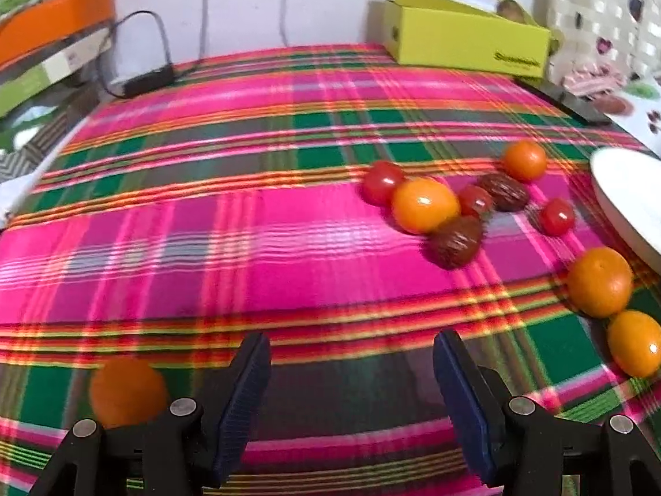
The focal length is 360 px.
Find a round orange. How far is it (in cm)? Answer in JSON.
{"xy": [423, 202], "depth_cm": 19.9}
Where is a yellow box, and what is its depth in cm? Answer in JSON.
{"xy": [439, 22], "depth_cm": 45.0}
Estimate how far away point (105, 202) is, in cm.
24.1
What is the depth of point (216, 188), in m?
0.249
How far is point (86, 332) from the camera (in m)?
0.157
